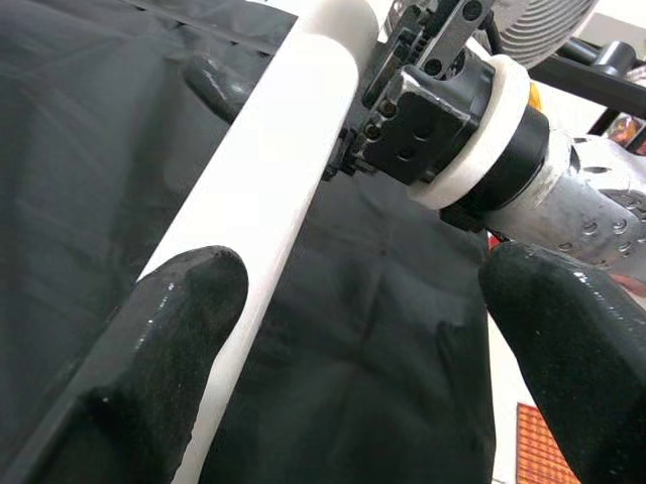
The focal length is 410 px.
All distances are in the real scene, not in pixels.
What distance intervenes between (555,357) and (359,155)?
0.323 ft

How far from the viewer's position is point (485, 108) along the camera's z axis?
142mm

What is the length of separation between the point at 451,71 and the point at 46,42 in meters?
0.270

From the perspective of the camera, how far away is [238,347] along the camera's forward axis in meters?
0.104

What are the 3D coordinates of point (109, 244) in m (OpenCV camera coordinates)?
(-0.093, 0.003, 0.171)

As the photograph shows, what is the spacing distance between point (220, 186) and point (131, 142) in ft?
0.418

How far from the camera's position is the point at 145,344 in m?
0.059

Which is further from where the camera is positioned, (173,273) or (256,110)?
(256,110)

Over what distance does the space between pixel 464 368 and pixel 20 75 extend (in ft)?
0.952

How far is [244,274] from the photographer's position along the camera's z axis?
10.0cm

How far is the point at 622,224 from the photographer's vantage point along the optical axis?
158mm

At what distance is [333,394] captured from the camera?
164 millimetres

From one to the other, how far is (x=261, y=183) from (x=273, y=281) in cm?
3.0

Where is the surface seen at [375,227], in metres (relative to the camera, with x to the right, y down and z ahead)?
(0.027, -0.006, 0.230)

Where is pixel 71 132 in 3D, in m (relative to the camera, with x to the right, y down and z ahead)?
(-0.135, -0.056, 0.210)

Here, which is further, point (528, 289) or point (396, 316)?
point (396, 316)

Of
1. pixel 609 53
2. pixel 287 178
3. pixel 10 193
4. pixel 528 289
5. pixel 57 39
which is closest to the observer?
pixel 528 289

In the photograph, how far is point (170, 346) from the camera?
0.207 feet

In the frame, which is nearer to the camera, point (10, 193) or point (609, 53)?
point (10, 193)

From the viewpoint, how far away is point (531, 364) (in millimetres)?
81

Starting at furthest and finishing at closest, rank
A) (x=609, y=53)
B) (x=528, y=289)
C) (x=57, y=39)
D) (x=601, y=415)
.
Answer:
1. (x=609, y=53)
2. (x=57, y=39)
3. (x=528, y=289)
4. (x=601, y=415)

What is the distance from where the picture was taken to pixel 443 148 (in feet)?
0.469

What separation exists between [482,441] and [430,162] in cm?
11.7
